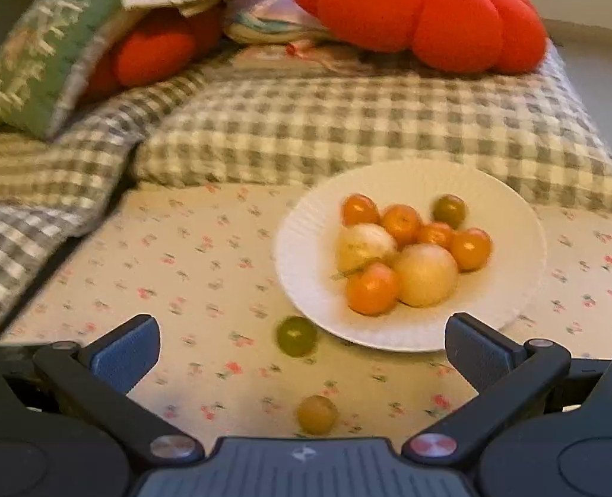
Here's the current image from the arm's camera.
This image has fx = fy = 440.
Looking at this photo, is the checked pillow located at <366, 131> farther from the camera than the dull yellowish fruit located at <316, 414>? Yes
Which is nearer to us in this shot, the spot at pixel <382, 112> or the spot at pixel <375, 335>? spot at pixel <375, 335>
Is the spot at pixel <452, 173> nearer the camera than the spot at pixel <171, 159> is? Yes
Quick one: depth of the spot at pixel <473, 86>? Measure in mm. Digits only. 465
